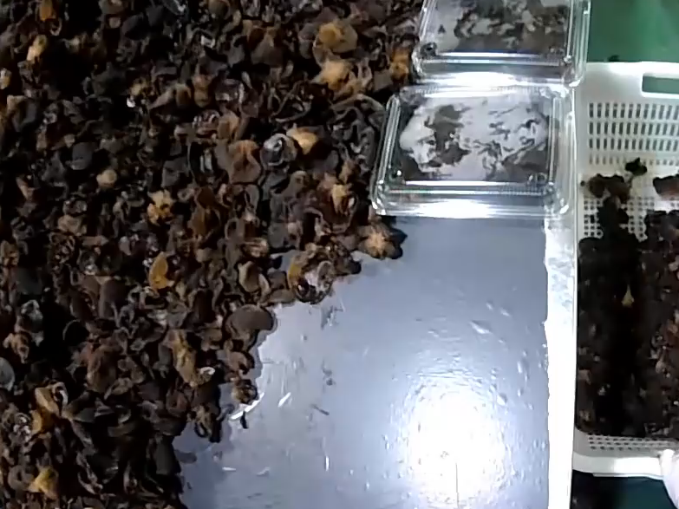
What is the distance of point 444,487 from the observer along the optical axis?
1.331 feet

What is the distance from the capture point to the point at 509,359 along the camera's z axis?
41.8 centimetres

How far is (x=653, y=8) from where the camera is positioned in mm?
1232

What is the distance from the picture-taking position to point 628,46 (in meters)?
1.26

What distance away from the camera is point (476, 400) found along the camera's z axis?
1.371 ft

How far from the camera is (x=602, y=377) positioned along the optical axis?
0.77 m

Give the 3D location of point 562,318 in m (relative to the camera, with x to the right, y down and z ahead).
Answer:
(0.185, 0.052, 0.413)

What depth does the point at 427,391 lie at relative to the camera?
0.44 m

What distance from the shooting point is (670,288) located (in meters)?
0.74

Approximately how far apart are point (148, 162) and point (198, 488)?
350 millimetres

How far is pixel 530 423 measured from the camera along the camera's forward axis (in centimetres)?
39.3

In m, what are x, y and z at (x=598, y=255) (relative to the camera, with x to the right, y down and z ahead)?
(0.445, -0.006, 0.847)

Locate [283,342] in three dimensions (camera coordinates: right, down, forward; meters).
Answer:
(-0.056, 0.083, 0.512)
